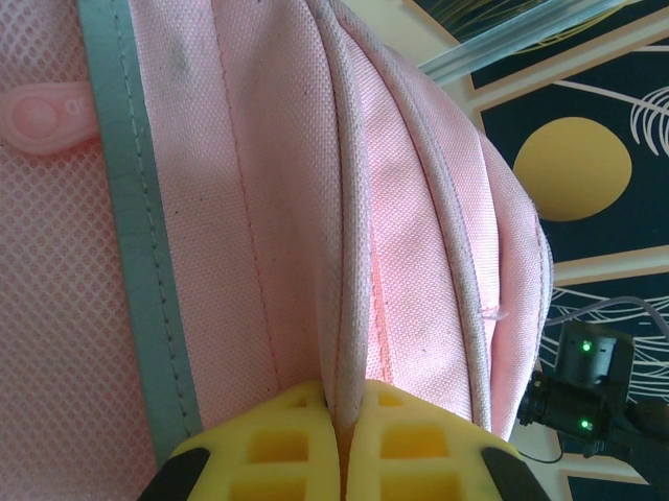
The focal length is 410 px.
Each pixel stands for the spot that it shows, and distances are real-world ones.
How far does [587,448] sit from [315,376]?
1.512 ft

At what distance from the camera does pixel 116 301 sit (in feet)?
0.30

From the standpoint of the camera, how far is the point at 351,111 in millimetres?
88

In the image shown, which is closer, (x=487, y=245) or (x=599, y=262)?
(x=487, y=245)

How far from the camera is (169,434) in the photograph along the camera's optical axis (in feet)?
0.28

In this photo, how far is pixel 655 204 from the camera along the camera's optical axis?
644mm

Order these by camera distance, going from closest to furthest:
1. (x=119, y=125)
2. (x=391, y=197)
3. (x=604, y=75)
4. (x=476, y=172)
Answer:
(x=119, y=125) < (x=391, y=197) < (x=476, y=172) < (x=604, y=75)

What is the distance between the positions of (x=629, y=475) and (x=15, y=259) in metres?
0.92

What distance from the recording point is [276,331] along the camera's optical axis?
3.85 inches

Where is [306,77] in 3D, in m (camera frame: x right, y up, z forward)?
(-0.006, 0.038, 0.089)

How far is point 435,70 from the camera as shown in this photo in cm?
79.2

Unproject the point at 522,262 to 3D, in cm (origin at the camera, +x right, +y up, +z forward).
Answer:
(6.7, -0.3, 14.5)

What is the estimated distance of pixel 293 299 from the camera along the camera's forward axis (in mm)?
97

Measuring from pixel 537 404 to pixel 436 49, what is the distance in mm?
611

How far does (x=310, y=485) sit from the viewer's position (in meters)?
0.06

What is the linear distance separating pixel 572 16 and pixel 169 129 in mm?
804

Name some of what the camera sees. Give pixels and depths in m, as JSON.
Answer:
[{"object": "student bag", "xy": [261, 208], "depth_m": 0.098}]
